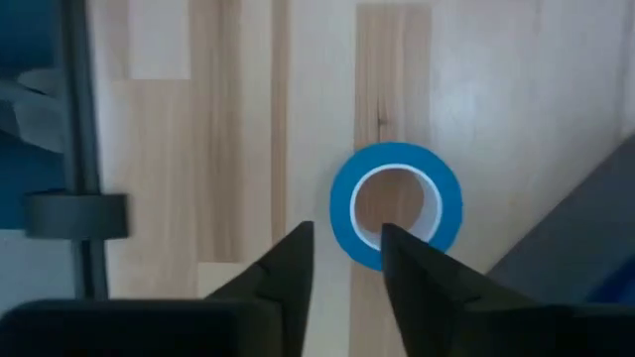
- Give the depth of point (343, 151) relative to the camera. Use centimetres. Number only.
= 17.1
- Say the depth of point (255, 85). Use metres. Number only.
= 0.170
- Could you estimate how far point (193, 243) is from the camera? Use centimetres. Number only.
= 18.4
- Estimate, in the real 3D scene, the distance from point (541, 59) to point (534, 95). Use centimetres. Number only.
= 1.7
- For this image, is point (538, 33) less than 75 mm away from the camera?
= no
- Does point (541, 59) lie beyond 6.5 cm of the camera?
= yes
